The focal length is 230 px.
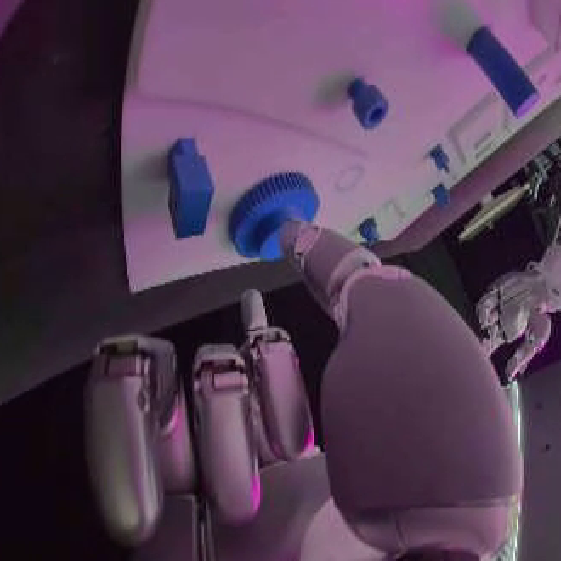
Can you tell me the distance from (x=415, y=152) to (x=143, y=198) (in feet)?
0.66

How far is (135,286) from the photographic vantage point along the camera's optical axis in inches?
5.48

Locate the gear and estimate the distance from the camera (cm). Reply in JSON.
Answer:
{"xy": [272, 216], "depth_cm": 13.4}

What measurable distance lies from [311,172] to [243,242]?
55 millimetres

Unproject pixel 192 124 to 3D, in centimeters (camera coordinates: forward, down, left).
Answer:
(8.3, -4.9, 3.6)

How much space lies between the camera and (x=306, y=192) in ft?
0.44

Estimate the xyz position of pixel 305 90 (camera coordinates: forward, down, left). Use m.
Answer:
(0.089, -0.067, -0.008)

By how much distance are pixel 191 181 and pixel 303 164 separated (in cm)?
7.4

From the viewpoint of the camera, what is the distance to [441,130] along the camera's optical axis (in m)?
0.15

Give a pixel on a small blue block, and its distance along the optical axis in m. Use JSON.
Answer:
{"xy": [191, 189], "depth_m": 0.077}

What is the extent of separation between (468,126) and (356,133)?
121 mm

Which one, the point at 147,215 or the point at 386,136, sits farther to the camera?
the point at 386,136

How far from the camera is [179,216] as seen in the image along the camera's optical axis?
82mm

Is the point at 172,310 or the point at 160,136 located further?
the point at 172,310

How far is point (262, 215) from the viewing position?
132 millimetres

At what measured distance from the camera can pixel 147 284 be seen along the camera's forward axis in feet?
0.48

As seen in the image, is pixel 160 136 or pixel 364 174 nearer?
pixel 160 136

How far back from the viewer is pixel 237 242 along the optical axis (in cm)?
14.0

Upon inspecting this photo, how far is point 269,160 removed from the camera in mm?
118
